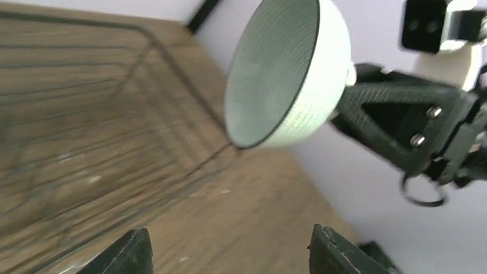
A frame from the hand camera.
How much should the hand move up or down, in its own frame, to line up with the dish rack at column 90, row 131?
Down: 4.5 inches.
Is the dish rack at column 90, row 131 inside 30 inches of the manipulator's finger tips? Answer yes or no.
Yes.
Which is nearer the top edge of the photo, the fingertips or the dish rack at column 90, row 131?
The dish rack at column 90, row 131.
